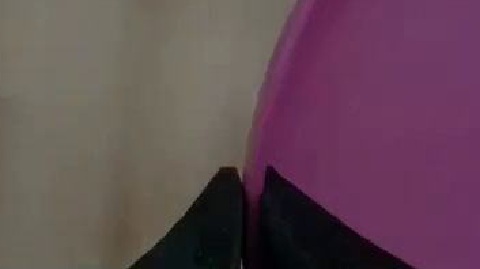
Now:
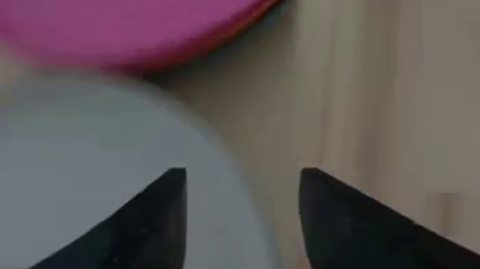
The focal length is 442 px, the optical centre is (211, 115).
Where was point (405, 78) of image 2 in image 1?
out of view
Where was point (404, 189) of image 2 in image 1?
out of view
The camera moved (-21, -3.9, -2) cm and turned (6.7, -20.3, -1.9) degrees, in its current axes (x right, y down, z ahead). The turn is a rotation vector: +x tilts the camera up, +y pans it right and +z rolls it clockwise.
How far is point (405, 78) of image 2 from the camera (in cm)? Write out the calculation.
Match in image 1: out of view, so can't triangulate
Depth by eye ≈ 31.9 cm
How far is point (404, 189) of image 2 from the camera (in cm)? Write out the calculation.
Match in image 1: out of view, so can't triangulate
Depth by eye ≈ 29.5 cm
